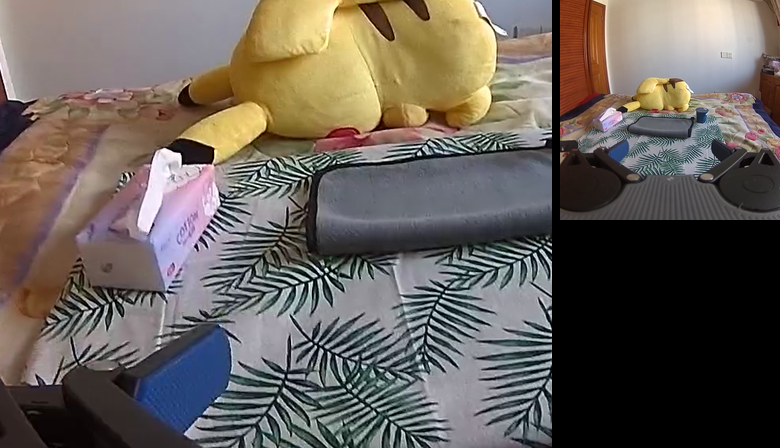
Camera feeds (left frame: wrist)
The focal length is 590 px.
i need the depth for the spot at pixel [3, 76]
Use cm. 181.8 centimeters.
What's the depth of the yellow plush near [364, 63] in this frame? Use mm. 765 millimeters.
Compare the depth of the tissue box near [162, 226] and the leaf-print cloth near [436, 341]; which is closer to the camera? The leaf-print cloth.
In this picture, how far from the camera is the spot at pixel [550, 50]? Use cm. 96.8 centimeters.
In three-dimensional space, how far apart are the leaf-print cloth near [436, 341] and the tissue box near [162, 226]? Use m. 0.251 meters.
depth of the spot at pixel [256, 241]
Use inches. 22.4 inches.
